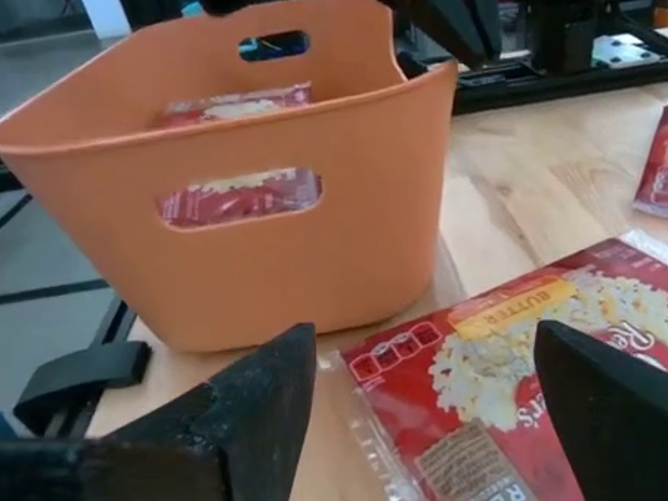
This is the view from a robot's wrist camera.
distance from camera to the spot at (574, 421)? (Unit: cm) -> 8.4 centimeters
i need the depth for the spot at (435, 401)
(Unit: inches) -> 7.0 inches
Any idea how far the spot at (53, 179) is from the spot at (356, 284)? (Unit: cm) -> 11.8 centimeters
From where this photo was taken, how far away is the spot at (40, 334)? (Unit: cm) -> 173.9 centimeters
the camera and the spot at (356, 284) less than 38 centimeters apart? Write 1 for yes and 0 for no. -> 1
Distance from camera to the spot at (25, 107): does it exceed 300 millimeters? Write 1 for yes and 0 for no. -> 0
